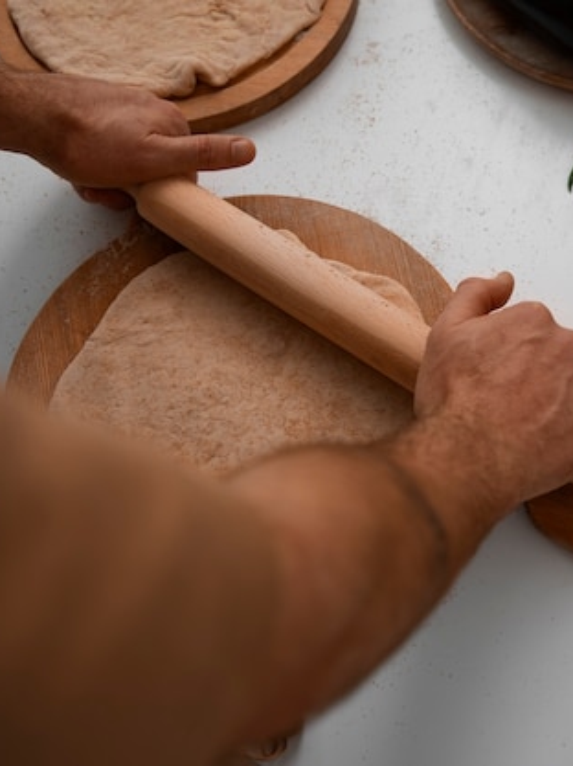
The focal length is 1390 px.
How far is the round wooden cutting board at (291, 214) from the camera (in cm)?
87.2
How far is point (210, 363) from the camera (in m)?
0.827
